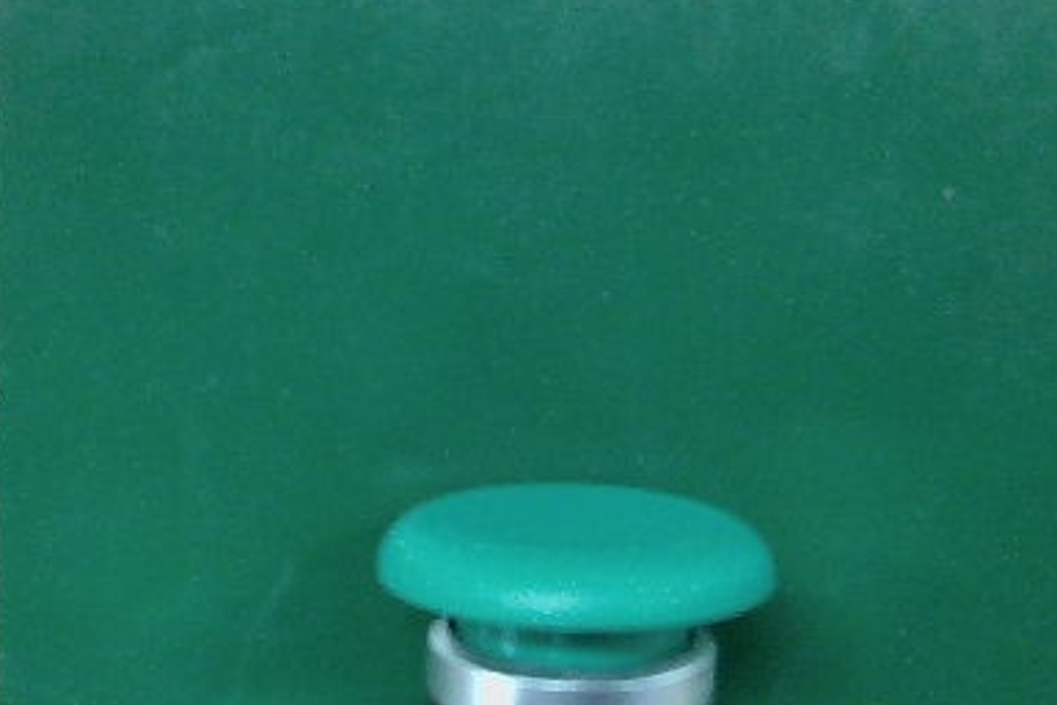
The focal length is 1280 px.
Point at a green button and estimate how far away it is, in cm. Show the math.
Location: (573, 579)
Edges: (381, 578), (774, 578)
Apparent size = 774 - 381 = 393 px
Actual size ≈ 3.9 cm
Depth = focal length · actual size / apparent size = 1280 · 3.9 / 393 = 12.7 cm
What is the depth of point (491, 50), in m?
0.13
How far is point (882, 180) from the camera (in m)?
0.13
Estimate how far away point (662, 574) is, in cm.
12.1
